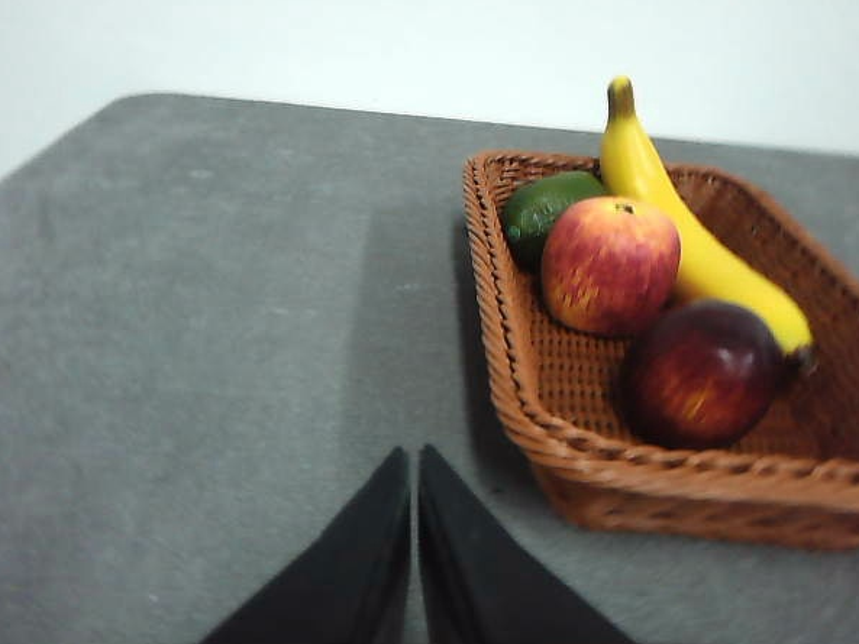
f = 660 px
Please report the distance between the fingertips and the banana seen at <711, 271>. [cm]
From the fingertips, the distance to the banana seen at <711, 271> comes to 28.2 cm.

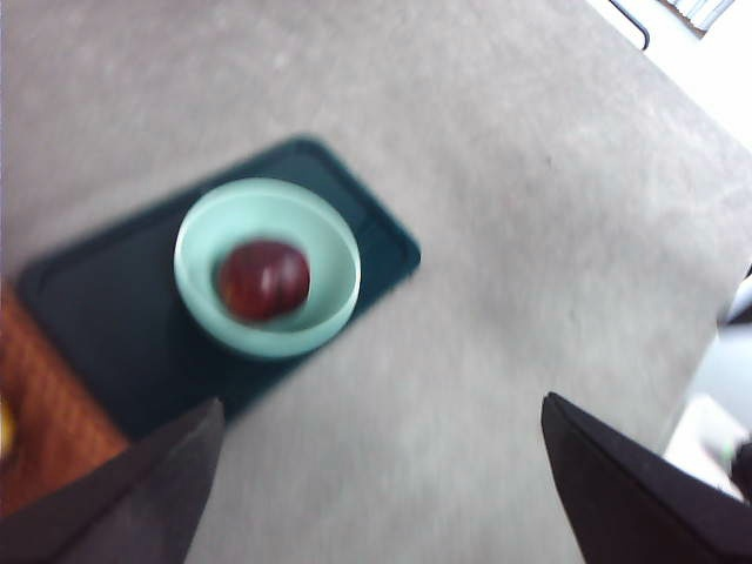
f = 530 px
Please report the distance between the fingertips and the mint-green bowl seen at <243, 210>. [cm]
From the fingertips, the distance to the mint-green bowl seen at <243, 210> comes to 29.0 cm.

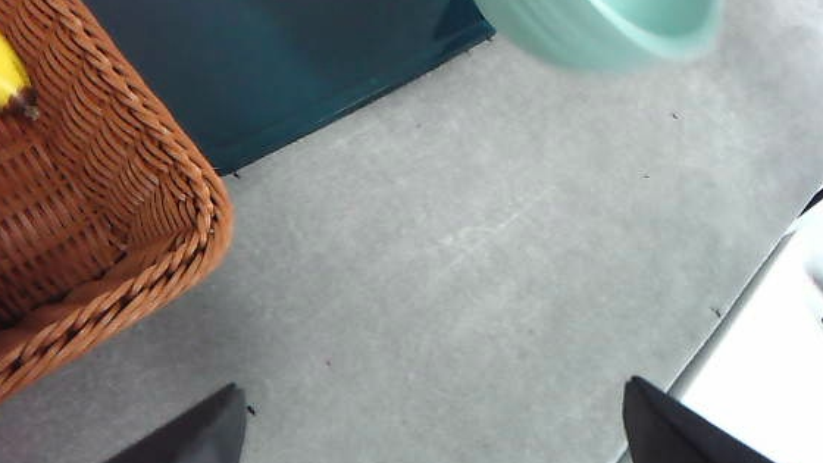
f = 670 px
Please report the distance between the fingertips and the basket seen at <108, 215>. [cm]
From the fingertips, the distance to the basket seen at <108, 215> comes to 24.0 cm.

